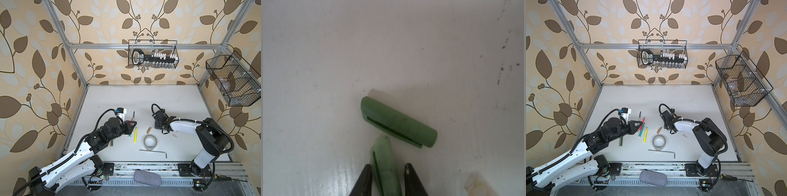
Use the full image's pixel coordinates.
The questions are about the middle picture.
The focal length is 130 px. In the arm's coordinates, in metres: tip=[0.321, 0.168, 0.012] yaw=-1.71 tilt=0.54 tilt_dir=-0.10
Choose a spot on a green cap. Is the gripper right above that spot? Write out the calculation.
Green cap: at (386, 181)
Going straight down, the gripper lands at: (386, 171)
Offset right in the picture ~ 0.001 m
Offset up in the picture ~ -0.004 m
Picture right, in the arm's axes = (cos(yaw), sin(yaw)) = (cos(-1.71), sin(-1.71)) = (-0.139, -0.990)
Picture up, in the arm's axes = (-sin(yaw), cos(yaw)) = (0.990, -0.139)
Move = offset right * picture right + offset up * picture up = 0.001 * (-0.139, -0.990) + (-0.004) * (0.990, -0.139) = (-0.004, 0.000) m
Target = tip + move = (0.321, 0.168) + (-0.004, 0.000) = (0.317, 0.168) m
Length of the move = sqrt((-0.004)**2 + 0.000**2) = 0.004 m
Lined up (within 0.02 m)? 0.004 < 0.02, so yes
